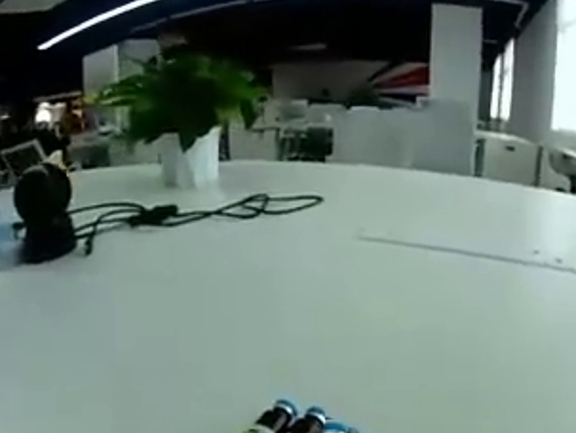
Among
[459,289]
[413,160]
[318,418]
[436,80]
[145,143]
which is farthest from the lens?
[436,80]

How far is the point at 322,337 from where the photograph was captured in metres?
0.302

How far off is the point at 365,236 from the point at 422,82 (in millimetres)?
5600

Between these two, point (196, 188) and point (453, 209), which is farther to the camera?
point (196, 188)

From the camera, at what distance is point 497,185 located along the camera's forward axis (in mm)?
901

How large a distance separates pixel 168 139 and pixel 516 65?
545.8 centimetres

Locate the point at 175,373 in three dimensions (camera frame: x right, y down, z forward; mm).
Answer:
(-84, 108, 266)

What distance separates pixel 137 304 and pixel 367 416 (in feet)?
0.836

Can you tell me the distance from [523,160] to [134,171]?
2547 mm

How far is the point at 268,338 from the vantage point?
0.997 ft

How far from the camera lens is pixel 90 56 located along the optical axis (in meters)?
5.091

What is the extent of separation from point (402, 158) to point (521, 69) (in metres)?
4.459

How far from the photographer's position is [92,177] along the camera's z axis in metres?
1.266

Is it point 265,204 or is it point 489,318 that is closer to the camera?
point 489,318

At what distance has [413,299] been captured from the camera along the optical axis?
0.354 m

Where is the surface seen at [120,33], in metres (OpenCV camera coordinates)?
(-2.631, -2.975, 5.439)

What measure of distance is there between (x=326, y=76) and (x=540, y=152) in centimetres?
395.9

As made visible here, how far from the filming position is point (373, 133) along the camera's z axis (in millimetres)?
1472

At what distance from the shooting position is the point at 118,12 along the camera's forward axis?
4.819m

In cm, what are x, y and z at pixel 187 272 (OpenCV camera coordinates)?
(-11.4, 5.9, 43.9)

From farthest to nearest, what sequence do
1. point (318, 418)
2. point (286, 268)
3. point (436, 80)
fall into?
1. point (436, 80)
2. point (286, 268)
3. point (318, 418)

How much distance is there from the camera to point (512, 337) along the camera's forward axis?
0.926ft

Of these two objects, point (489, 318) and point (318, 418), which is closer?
point (318, 418)
